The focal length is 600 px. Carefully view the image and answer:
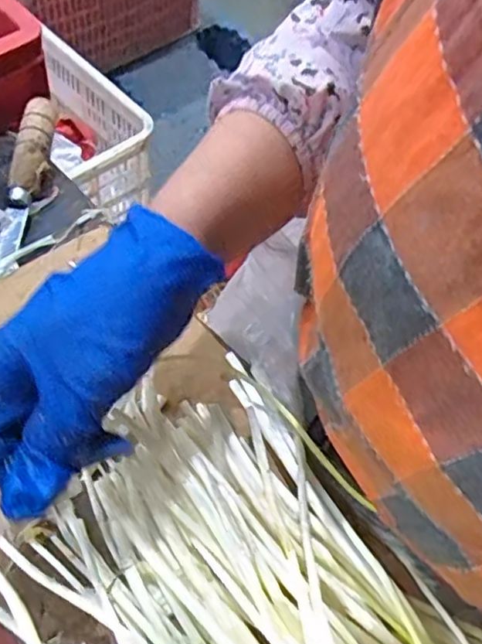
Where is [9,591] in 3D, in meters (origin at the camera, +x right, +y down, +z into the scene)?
(-0.113, 0.131, 0.271)

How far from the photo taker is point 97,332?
0.796ft

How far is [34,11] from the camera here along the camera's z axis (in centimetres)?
150.7

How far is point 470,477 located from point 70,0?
1.735 metres

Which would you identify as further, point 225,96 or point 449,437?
point 225,96

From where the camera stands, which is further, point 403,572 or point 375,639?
point 403,572

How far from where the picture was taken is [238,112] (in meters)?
0.313

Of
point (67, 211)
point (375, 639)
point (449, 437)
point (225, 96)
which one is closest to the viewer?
point (449, 437)

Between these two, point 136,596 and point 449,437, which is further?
point 136,596

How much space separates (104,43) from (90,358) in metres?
1.718

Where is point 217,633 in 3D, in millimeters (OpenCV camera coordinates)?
(-12, 157, 287)

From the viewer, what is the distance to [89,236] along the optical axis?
1.417ft

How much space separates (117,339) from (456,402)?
0.423 feet

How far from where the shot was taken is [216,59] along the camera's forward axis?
1.829 meters

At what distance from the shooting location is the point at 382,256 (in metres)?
0.199

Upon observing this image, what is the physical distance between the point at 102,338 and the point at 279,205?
12.7 centimetres

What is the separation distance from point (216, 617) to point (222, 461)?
3.19 inches

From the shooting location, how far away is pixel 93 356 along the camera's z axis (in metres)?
0.239

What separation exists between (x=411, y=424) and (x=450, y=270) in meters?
0.059

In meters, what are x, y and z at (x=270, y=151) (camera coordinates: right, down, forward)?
(0.013, -0.080, 0.305)

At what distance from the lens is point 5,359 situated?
238mm

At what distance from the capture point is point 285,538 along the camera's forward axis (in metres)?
0.304

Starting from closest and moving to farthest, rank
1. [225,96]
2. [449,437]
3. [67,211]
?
1. [449,437]
2. [225,96]
3. [67,211]
